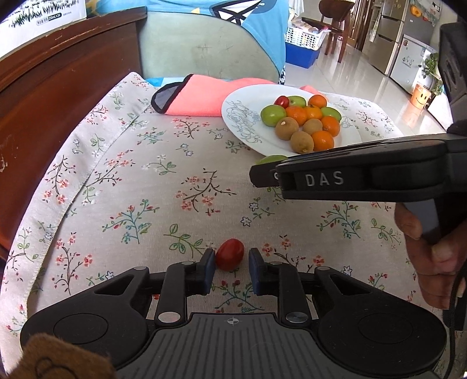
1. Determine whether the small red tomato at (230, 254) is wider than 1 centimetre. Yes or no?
Yes
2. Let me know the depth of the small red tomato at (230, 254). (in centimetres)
15.5 centimetres
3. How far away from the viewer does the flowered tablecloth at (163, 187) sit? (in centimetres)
21.0 centimetres
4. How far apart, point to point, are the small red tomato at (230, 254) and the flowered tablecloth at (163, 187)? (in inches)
4.0 inches
